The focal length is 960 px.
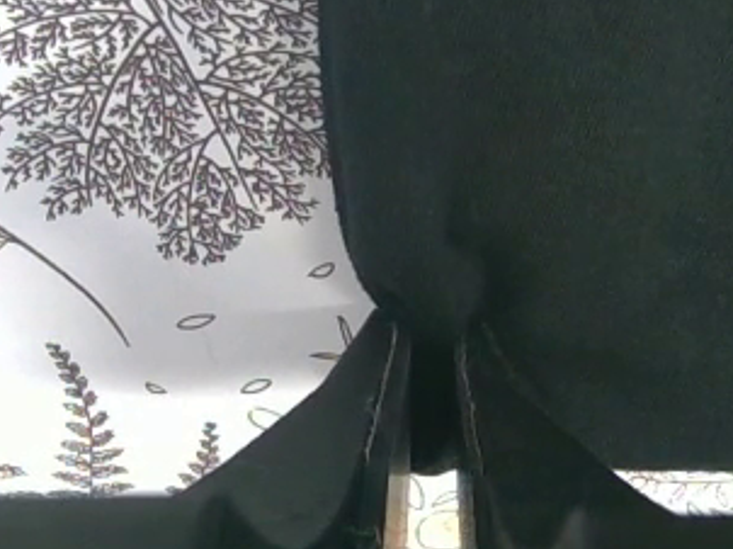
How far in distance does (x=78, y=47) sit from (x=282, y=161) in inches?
1.21

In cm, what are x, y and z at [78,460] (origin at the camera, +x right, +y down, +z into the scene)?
(-4.7, 3.0, 16.3)

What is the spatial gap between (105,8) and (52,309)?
1.89 inches

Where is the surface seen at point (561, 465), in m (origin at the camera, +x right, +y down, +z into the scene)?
(0.018, 0.017, 0.088)

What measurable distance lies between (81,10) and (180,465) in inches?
3.07

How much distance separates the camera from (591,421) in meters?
0.16

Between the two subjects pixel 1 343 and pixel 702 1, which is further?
pixel 1 343

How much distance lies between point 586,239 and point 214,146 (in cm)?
5.5

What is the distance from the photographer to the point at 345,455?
0.302 ft

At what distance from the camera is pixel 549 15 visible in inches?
4.83

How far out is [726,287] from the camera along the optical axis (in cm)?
14.3

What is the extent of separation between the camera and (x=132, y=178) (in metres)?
0.14

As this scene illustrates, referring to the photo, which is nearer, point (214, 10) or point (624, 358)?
point (214, 10)

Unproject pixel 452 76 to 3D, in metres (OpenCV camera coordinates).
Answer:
(0.012, -0.027, 0.128)

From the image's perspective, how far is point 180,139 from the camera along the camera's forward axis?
5.23 inches

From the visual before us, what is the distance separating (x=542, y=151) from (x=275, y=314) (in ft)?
0.16

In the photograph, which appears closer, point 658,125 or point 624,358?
point 658,125

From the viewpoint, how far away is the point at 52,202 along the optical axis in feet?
0.45

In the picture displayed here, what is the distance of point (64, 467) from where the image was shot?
0.536ft

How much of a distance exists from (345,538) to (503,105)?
0.07m

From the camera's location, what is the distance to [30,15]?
0.12m
